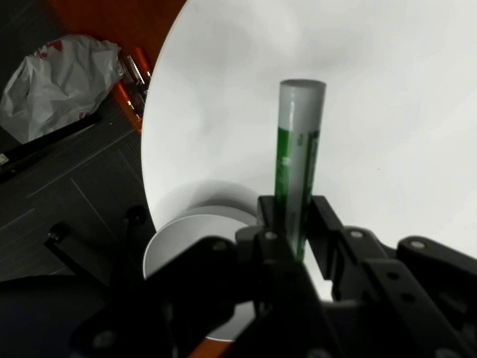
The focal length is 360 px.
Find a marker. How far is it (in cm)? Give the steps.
Location: (300, 114)
Endpoints: (275, 167), (314, 171)
Span in pixels = √((314 − 275)² + (171 − 167)²) = 39 px
Real span ≈ 1.6 cm
Distance = focal length × real span / span in pixels = 360 × 1.6 / 39 = 14.8 cm
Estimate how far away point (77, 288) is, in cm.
97.2
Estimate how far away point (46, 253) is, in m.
1.593
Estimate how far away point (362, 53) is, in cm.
34.4
